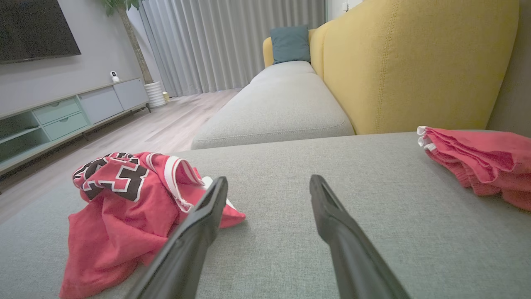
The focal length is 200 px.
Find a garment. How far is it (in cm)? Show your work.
Pixel: (124, 199)
Edge pixels: (128, 275), (142, 152)
Apparent size = √((142 - 128)² + (275 - 152)²) = 124 px
True size ≈ 14.9 cm
Depth = focal length · true size / apparent size = 200 · 14.9 / 124 = 24.0 cm
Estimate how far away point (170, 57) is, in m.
3.554
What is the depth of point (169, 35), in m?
3.375
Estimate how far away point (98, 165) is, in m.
0.230
